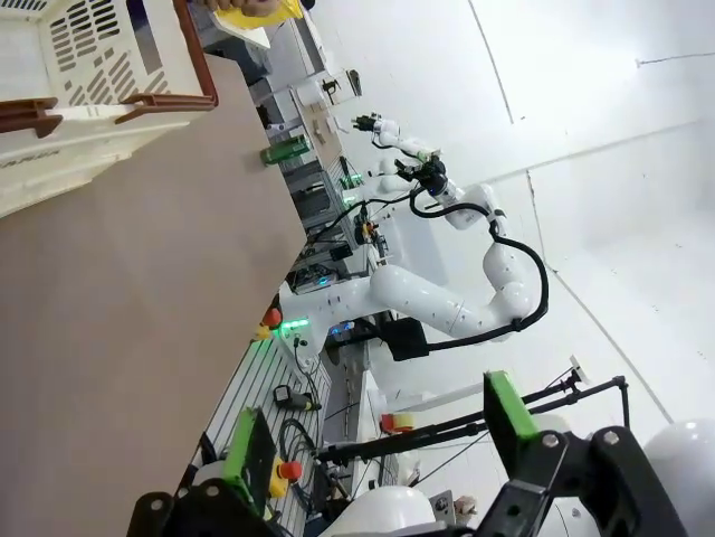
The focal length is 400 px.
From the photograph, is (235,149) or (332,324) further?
(332,324)

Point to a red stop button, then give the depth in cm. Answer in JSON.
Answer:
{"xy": [291, 470], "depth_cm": 75.0}

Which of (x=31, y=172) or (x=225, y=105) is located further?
(x=225, y=105)

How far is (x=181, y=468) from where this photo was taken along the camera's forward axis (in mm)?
426

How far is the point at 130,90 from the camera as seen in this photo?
13.53 inches

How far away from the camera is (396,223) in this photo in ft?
9.271

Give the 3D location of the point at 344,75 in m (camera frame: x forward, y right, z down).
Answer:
(2.779, -0.155, -1.627)

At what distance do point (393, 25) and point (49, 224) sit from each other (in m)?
4.508

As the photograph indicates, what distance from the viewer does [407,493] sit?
430mm

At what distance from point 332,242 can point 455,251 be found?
2.440 metres

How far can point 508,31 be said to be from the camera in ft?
12.054

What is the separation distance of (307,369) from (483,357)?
3116 millimetres

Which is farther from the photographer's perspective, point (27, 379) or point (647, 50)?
point (647, 50)

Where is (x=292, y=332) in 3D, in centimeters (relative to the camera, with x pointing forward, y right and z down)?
(109.4, -20.1, 11.9)

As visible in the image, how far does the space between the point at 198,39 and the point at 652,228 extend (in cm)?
586.2

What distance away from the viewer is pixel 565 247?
4.848 m

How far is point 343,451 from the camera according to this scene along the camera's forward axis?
2.931ft

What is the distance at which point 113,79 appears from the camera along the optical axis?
338 millimetres
